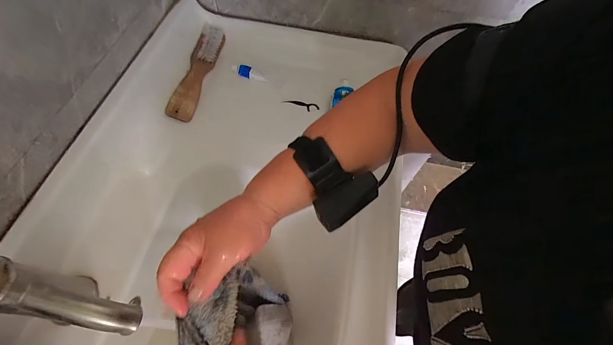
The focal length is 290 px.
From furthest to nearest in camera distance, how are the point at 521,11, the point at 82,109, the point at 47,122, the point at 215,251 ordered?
the point at 521,11 > the point at 82,109 > the point at 47,122 > the point at 215,251

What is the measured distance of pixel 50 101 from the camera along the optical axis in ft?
1.142

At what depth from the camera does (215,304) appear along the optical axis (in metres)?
0.282

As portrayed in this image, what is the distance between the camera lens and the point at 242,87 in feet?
1.851

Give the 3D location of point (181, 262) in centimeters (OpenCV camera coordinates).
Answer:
(-11.6, 8.3, 26.9)

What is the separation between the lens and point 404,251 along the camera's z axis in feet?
3.751

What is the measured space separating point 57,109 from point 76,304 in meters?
0.235

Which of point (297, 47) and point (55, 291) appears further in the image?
point (297, 47)

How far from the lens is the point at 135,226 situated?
17.25 inches

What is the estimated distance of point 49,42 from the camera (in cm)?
33.4

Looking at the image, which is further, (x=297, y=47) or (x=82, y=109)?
(x=297, y=47)

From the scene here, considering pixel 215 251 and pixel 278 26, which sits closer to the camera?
pixel 215 251

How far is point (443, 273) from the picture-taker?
0.779ft

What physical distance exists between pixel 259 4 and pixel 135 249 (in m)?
0.470

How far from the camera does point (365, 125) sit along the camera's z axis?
307 millimetres

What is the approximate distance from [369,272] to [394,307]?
53 mm

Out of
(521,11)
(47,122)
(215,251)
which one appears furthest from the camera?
(521,11)

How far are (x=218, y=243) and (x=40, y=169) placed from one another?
272 mm

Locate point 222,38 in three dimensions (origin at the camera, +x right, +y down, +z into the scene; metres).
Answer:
(-0.158, -0.251, 0.544)

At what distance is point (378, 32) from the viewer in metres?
0.569

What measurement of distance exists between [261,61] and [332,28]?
0.153 metres

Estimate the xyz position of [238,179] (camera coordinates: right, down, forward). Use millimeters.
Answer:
(-117, 12, 497)

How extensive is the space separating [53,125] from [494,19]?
2.327 feet
